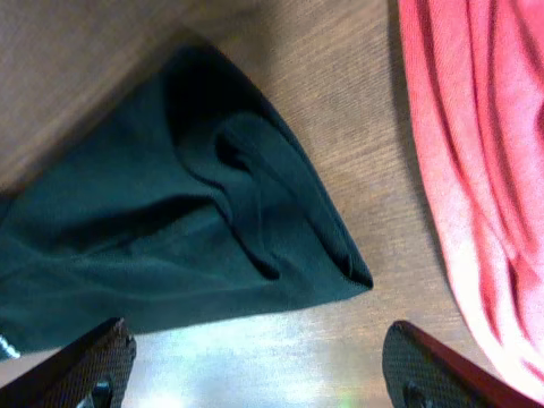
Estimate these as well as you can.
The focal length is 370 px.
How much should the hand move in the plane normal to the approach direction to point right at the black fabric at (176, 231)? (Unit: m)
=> 0.045 metres to the left and 0.026 metres down
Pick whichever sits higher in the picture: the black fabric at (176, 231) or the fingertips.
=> the black fabric at (176, 231)
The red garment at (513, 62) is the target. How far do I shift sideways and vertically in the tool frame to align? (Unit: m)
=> 0.079 metres to the right and 0.064 metres up
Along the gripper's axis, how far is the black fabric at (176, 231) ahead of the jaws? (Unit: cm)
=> about 10.3 centimetres
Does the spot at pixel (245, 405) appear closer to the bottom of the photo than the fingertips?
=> yes
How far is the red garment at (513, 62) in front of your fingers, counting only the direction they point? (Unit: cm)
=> about 4.8 centimetres
